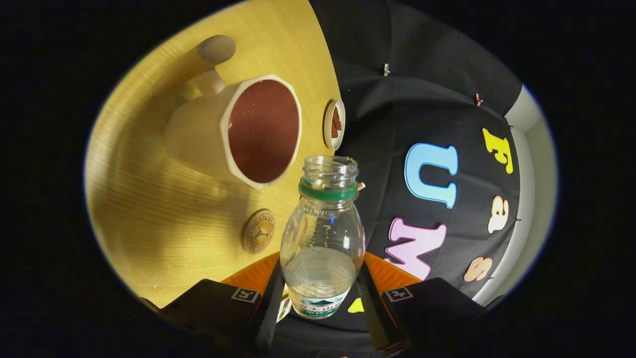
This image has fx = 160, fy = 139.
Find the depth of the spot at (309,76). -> 0.327 m
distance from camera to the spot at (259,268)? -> 0.102 m
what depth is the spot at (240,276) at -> 0.087 m
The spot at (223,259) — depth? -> 0.185 m
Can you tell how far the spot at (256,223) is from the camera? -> 0.258 m
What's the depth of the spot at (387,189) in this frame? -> 0.656 m
